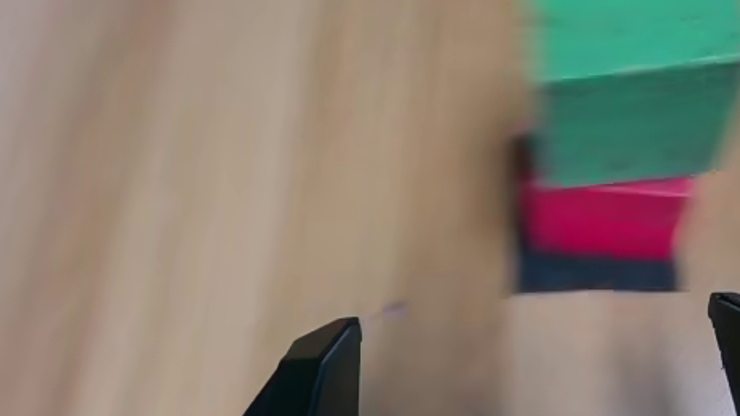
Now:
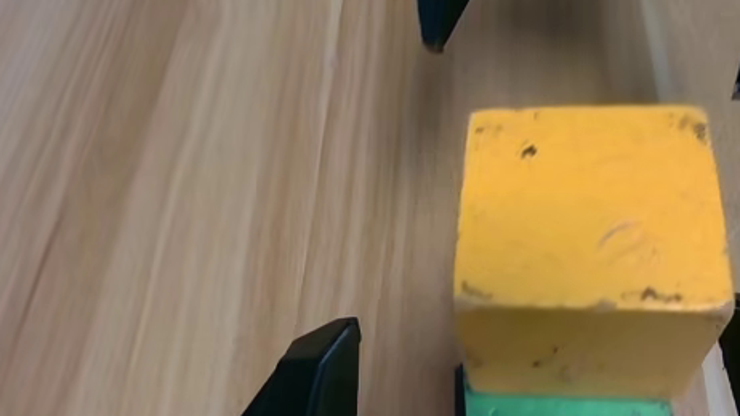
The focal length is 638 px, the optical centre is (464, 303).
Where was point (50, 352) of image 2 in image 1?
[131, 136]
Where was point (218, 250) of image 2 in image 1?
[289, 39]
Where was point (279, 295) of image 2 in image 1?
[350, 78]
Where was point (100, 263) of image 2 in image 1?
[175, 55]
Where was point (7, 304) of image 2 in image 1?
[90, 95]
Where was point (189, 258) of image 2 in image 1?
[261, 47]
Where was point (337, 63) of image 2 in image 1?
out of view
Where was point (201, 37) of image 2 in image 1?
out of view
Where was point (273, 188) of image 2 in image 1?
out of view
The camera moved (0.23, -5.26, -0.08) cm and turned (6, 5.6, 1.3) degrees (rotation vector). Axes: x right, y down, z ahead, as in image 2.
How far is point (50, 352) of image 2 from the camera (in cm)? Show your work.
Same point in image 1: (131, 136)
Lens distortion: small
Corrected for the turn = (131, 136) rotated by (-6, -5.6, -1.3) degrees = (52, 207)
Shift in y = 207 - 352 = -145 px
Pixels from centre = 207 - 303 = -96 px
Depth = (focal length * move down - pixels from centre * move ahead) / shift = (638 * (-5.26) - (-96) * (-0.08)) / (-145) = (-3355.88 - 7.68) / (-145) = -3363.56 / (-145) = 23.2 cm
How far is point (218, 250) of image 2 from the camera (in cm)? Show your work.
Same point in image 1: (289, 39)
Lens distortion: small
Corrected for the turn = (289, 39) rotated by (-6, -5.6, -1.3) degrees = (222, 112)
Shift in y = 112 - 250 = -138 px
Pixels from centre = 112 - 303 = -191 px
Depth = (focal length * move down - pixels from centre * move ahead) / shift = (638 * (-5.26) - (-191) * (-0.08)) / (-138) = (-3355.88 - 15.28) / (-138) = -3371.16 / (-138) = 24.4 cm
